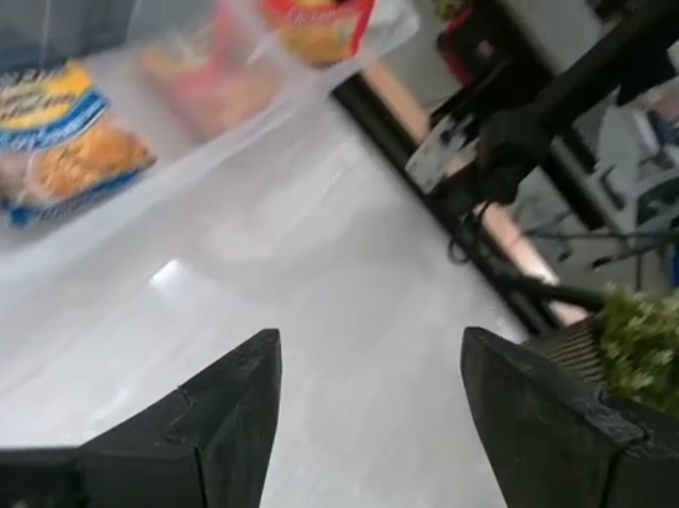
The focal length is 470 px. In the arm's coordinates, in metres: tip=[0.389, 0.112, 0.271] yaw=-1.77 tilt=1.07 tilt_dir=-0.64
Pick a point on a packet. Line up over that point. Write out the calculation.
Packet: pixel (25, 124)
Spot straight below the gripper: (81, 482)
Gap right in the picture: about -0.103 m
Gap up in the picture: about 0.211 m
Picture right, in the arm's axes = (cos(yaw), sin(yaw)) = (cos(-1.77), sin(-1.77)) = (-0.198, -0.980)
Picture up, in the arm's axes = (-sin(yaw), cos(yaw)) = (0.980, -0.198)
Move = gap right * picture right + gap up * picture up = -0.103 * (-0.198, -0.980) + 0.211 * (0.980, -0.198) = (0.227, 0.059) m
Target = tip + move = (0.389, 0.112) + (0.227, 0.059) = (0.616, 0.171) m
Length of the move = sqrt(0.227^2 + 0.059^2) = 0.235 m
Lined up before the move (within 0.02 m)? 0.235 >= 0.02, so no
